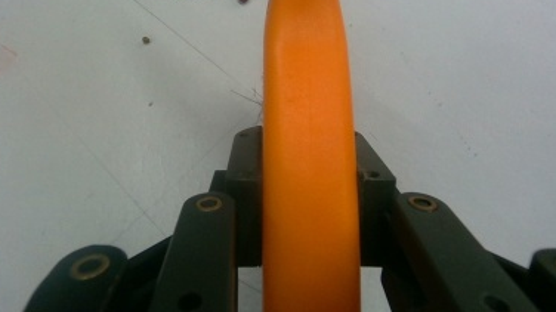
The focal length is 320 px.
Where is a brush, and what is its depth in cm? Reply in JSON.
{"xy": [309, 105], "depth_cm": 8.0}
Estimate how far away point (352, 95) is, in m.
0.20
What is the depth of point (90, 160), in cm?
18.9
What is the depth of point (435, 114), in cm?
19.2
